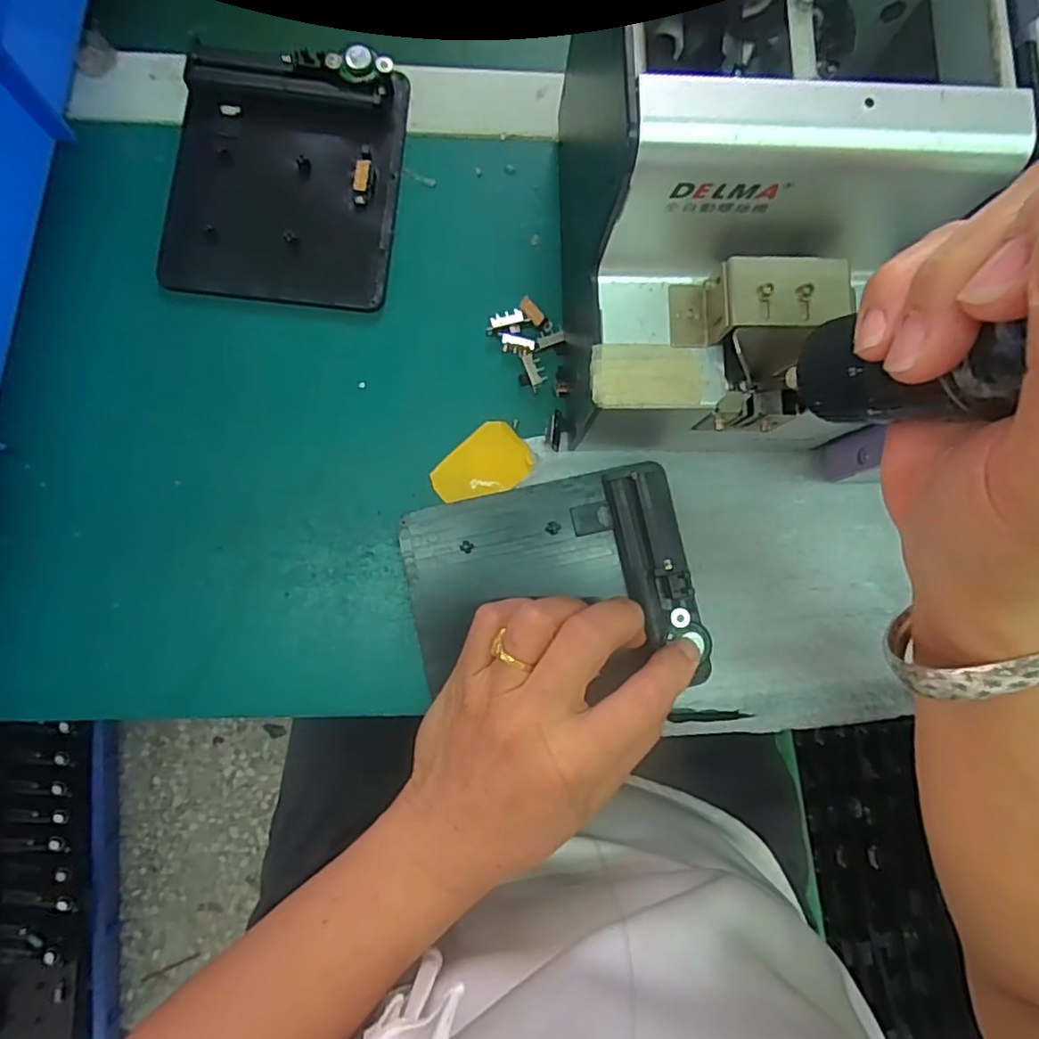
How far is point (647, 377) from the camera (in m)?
0.236
